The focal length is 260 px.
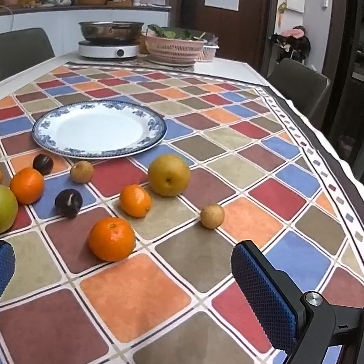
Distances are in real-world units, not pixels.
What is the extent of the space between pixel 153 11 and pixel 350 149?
1866 mm

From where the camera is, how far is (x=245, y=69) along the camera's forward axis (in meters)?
1.082

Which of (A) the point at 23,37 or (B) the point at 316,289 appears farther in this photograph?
(A) the point at 23,37

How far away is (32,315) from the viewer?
157 mm

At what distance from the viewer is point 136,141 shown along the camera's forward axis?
390mm

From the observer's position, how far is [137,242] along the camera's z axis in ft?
0.788

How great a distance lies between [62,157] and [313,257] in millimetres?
336

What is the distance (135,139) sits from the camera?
393 millimetres

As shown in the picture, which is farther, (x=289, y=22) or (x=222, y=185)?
(x=289, y=22)

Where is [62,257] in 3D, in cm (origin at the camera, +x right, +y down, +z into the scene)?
(-10.2, 6.8, 20.8)

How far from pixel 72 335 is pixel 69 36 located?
7.383 feet

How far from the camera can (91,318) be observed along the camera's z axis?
0.557 feet

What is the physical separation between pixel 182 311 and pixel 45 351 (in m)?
0.106

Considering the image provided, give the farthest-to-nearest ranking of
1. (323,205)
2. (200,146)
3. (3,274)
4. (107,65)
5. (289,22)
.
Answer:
(289,22)
(107,65)
(200,146)
(323,205)
(3,274)

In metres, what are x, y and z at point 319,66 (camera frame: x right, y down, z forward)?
(1.142, -0.860, 1.748)

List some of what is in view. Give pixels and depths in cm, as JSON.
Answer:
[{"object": "orange", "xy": [111, 239], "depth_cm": 20.2}]

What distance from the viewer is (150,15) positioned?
1.754 metres

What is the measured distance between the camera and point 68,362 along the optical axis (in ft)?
0.449
